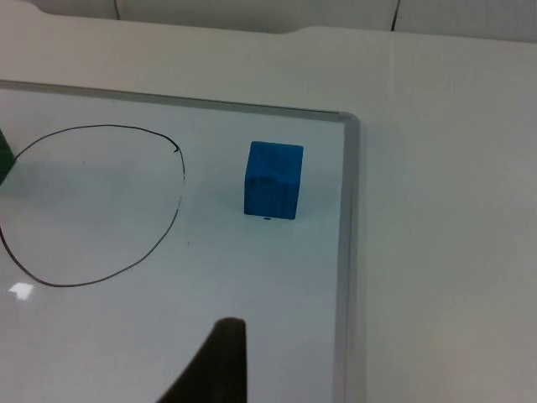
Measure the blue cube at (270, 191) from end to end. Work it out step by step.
True size ≈ 7.1 cm
Edges: (268, 218), (276, 142)
Apparent size = √((276 - 268)² + (218 - 142)²) = 76 px
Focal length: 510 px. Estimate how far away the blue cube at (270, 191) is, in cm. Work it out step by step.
Depth = focal length × true size / apparent size = 510 × 7.1 / 76 = 47.6 cm
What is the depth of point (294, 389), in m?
0.374
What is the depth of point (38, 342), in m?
0.397
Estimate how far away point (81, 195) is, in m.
0.496
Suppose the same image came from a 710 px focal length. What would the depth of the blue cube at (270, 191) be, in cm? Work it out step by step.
Depth = focal length × true size / apparent size = 710 × 7.1 / 76 = 66.3 cm
